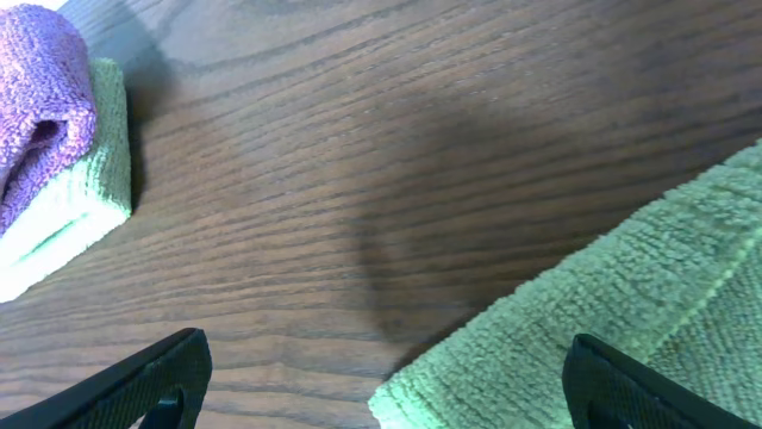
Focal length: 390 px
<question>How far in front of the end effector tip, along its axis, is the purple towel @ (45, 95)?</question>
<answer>Approximately 10.3 cm.</answer>
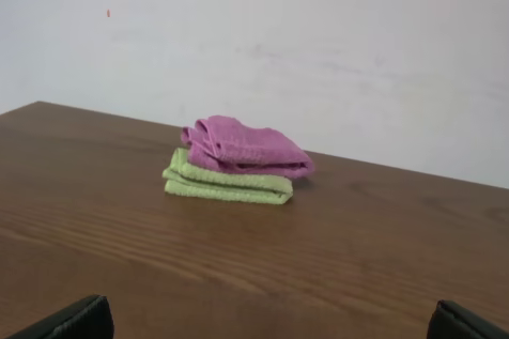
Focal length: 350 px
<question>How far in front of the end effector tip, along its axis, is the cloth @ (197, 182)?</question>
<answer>Approximately 32.8 cm.</answer>
